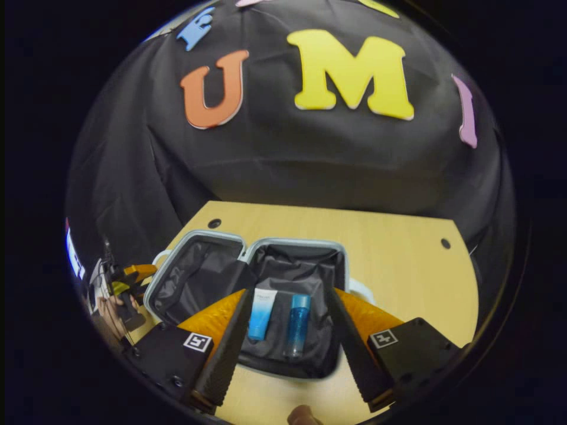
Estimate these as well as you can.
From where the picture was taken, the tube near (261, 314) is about 33.6 cm away.
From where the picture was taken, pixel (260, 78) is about 46.7 cm away.
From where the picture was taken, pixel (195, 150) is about 76.7 cm away.
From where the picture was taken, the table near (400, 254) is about 44.0 cm away.
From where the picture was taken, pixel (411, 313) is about 28.6 cm away.
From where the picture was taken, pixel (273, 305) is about 36.4 cm away.
